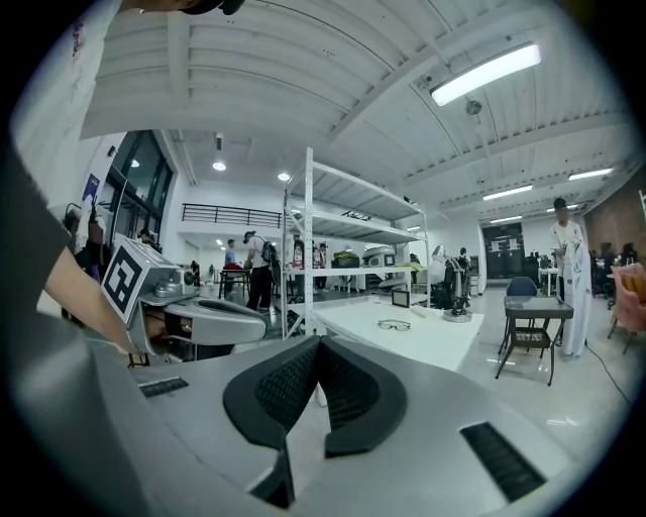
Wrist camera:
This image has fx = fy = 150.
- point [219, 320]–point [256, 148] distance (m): 5.27
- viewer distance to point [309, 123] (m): 1.61
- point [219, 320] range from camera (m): 0.12
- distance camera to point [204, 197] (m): 5.42
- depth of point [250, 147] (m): 3.73
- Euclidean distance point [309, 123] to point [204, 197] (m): 6.34
